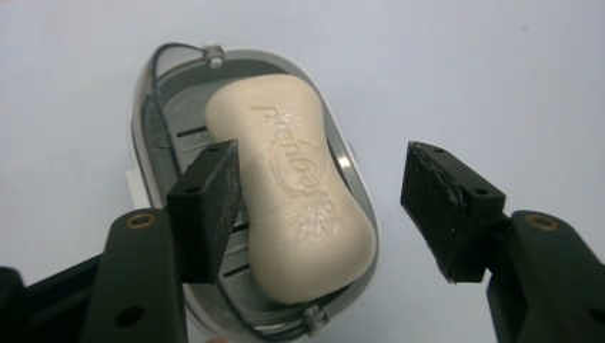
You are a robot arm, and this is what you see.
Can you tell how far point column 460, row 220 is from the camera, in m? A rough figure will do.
0.08 m.
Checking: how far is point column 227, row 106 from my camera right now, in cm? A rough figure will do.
12 cm.
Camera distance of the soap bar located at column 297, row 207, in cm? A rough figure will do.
12 cm.
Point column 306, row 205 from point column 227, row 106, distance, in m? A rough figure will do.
0.05 m.
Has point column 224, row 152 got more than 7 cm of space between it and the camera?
Yes.
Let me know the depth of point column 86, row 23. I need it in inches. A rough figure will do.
7 in.
